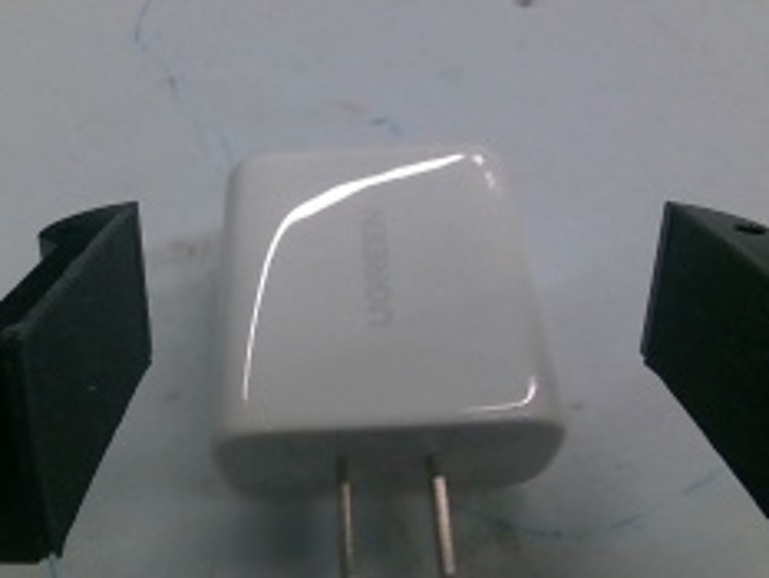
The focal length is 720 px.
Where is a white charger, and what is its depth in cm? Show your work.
Position in the image: (387, 384)
Opposite edges: (223, 370), (549, 360)
Span in the image = √((549 − 223)² + (370 − 360)²) = 326 px
Physical span ≈ 4.4 cm
Depth = focal length × physical span ÷ span in the image = 720 × 4.4 ÷ 326 = 9.7 cm
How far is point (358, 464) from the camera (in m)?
0.10
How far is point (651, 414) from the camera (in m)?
0.12
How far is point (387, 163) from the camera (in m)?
0.12
